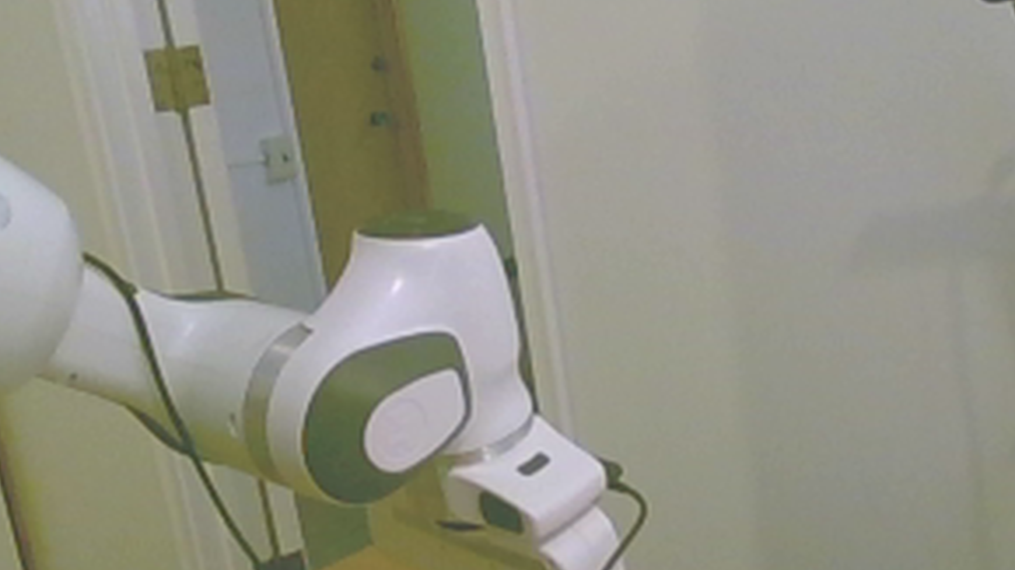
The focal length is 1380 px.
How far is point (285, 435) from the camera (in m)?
0.698
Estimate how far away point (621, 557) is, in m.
0.811
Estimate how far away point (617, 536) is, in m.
0.809
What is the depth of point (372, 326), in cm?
71.6
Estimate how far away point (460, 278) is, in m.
0.747
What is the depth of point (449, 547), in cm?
86.7
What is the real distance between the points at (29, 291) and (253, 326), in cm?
20.8
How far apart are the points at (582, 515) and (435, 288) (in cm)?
16.2
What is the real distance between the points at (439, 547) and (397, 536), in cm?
4.3
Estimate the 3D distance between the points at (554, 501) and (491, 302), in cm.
11.8
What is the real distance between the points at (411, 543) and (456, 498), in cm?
11.5
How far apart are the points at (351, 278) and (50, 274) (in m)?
0.208
